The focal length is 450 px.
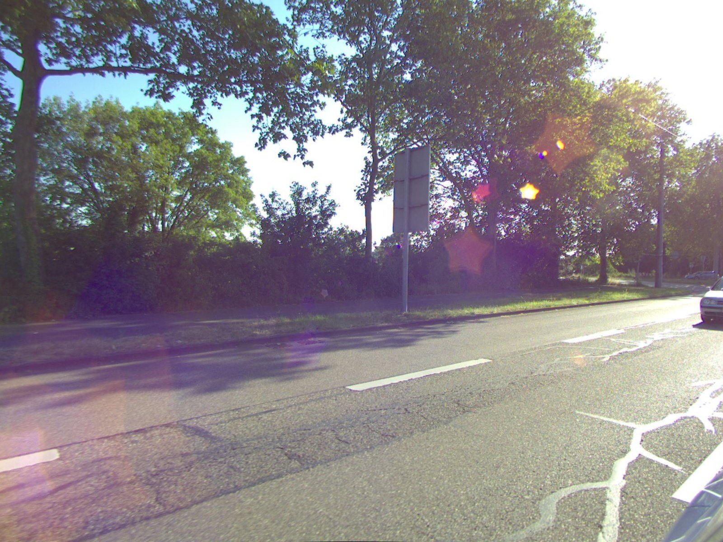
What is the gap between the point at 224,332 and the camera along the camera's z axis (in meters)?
9.00

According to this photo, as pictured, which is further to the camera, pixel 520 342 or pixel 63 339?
pixel 520 342

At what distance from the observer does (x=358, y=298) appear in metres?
17.7

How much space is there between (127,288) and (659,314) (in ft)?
52.1

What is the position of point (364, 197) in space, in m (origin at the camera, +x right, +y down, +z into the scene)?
(0.15, -3.16, 19.97)

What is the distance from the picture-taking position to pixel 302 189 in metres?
20.0

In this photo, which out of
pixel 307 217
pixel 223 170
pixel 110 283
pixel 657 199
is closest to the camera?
pixel 110 283

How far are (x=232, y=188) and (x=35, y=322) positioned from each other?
3796 cm

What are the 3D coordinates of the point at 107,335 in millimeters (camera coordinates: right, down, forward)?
(-4878, 1186, 8566)

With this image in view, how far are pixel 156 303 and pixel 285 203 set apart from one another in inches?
383

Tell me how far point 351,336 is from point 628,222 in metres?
35.2

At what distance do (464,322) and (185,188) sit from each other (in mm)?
48425

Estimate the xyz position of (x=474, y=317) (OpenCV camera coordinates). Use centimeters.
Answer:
(332, 132, 1323)

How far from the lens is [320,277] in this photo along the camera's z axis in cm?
1820

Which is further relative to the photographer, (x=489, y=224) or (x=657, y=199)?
(x=657, y=199)

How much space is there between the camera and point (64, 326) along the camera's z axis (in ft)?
30.9

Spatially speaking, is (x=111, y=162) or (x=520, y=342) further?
(x=111, y=162)

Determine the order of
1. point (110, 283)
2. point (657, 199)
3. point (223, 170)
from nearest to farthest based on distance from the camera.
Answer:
point (110, 283)
point (657, 199)
point (223, 170)

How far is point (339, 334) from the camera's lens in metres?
9.88

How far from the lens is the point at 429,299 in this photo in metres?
18.7

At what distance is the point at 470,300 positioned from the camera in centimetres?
1817

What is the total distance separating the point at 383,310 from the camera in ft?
45.9

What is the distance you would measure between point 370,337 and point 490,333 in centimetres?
283
